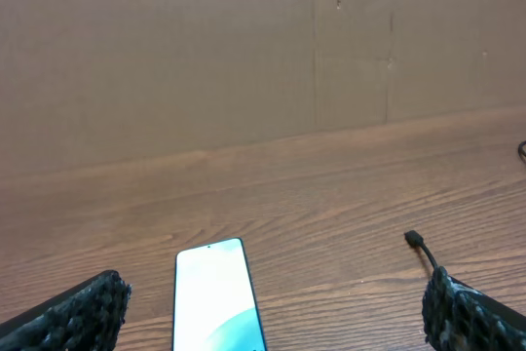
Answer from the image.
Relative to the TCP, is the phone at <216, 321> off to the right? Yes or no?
No
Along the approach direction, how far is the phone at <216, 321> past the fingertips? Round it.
Roughly 0.12 m
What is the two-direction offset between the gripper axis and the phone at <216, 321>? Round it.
Left 0.05 m and down 0.16 m
